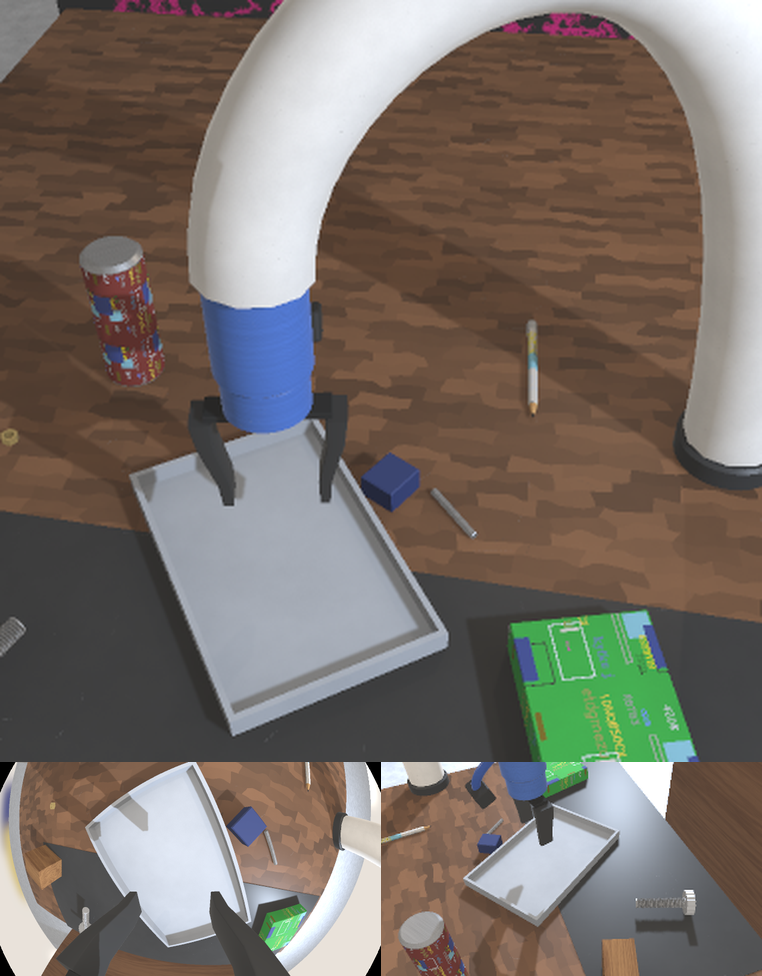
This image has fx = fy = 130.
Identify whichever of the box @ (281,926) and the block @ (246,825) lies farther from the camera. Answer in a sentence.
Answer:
I think the box.
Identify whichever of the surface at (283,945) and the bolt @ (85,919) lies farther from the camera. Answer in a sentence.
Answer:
I think the surface at (283,945).
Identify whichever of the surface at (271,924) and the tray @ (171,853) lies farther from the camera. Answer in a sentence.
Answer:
I think the surface at (271,924).
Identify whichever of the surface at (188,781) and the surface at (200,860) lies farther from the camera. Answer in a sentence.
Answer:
I think the surface at (200,860).
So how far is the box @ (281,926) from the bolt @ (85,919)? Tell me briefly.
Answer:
0.391 metres
